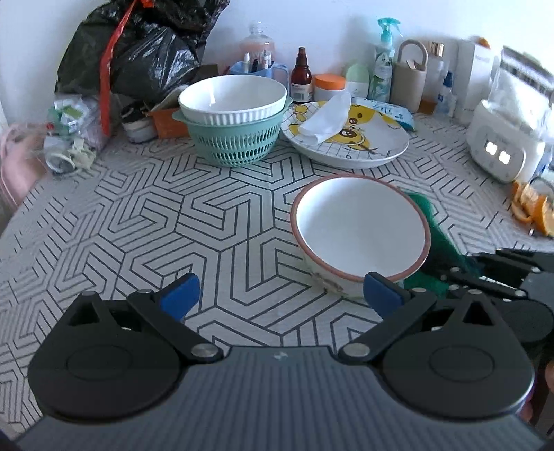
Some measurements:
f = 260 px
**Question:** Who is nearer to the camera, the cartoon plate near (346, 139) or the teal colander near (235, 142)? Use a full sentence.
**Answer:** Between the cartoon plate near (346, 139) and the teal colander near (235, 142), the one that comes first in depth is the teal colander.

**Question:** The black rubbish bag near (139, 52) is less than 80 cm from camera, true?
**Answer:** yes

**Question:** closer to camera: the surface at (451, 133) or the surface at (285, 125)? Use a full sentence.
**Answer:** Of the surface at (285, 125) and the surface at (451, 133), the one nearer the lens is the surface at (285, 125).

